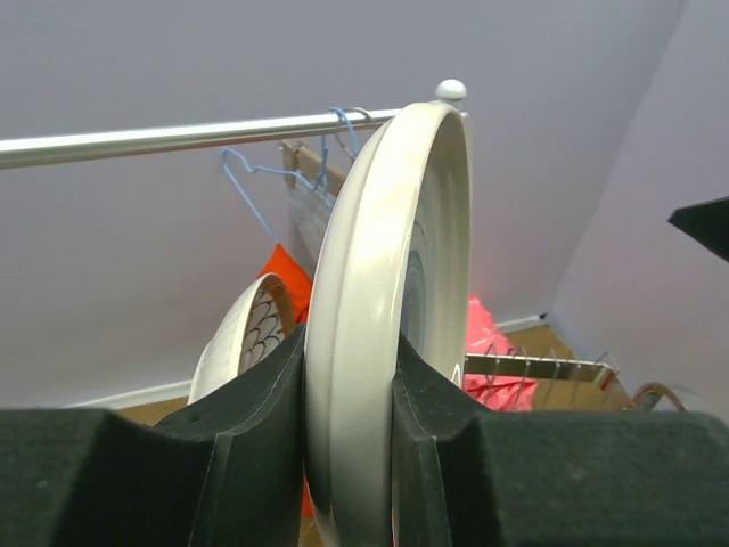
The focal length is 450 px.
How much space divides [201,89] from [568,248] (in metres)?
0.821

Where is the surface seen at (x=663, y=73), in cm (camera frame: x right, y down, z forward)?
(51.8, -35.9, 77.1)

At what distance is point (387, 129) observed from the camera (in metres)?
0.127

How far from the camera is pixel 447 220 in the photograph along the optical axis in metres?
0.236

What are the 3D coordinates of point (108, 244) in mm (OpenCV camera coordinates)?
(-369, -49, 630)

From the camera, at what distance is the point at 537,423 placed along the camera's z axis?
0.033m

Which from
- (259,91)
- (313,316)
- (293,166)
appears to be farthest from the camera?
(259,91)

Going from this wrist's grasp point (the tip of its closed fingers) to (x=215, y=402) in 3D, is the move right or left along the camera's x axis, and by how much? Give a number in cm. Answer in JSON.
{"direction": "left", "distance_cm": 2.2}

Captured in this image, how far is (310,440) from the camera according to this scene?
0.104m

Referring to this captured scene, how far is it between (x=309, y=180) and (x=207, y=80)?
190 millimetres

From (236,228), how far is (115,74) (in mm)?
252

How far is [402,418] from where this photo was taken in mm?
74

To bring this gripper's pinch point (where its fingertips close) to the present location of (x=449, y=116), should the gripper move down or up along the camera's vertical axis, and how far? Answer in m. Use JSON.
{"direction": "up", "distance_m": 0.076}

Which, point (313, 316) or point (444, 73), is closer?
point (313, 316)

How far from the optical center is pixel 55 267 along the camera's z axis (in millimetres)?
623

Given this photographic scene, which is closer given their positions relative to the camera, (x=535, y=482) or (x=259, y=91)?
(x=535, y=482)

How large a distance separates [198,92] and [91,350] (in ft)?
1.502

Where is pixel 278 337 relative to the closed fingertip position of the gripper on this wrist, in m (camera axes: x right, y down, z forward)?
(-0.068, 0.031, 0.226)

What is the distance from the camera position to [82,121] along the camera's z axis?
52.9cm

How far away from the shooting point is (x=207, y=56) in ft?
1.755

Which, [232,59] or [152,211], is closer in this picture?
[232,59]

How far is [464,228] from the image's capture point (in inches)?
9.60

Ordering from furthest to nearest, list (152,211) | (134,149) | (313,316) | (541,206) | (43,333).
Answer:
(541,206) → (43,333) → (152,211) → (134,149) → (313,316)

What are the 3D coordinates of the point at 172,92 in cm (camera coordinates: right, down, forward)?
(-24.0, -22.9, 54.5)

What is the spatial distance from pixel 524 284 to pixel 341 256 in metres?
0.991

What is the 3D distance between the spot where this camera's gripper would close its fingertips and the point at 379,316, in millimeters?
53

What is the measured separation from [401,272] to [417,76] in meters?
0.619
